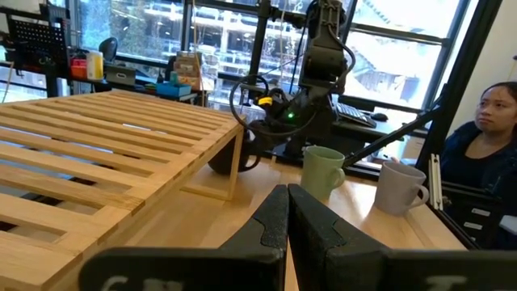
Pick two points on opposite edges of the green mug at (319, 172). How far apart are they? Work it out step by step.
Actual span: about 9.2 cm
Opposite edges: (302, 170), (344, 175)
Apparent span = sqrt((344 - 302)^2 + (175 - 170)^2) = 42 px
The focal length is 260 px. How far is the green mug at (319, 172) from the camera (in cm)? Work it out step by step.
Depth = focal length * actual span / apparent span = 260 * 9.2 / 42 = 57.0 cm
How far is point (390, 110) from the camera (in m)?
3.419
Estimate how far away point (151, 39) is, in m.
3.212
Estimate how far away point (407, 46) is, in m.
3.172
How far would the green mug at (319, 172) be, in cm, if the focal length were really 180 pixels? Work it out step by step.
Depth = focal length * actual span / apparent span = 180 * 9.2 / 42 = 39.4 cm
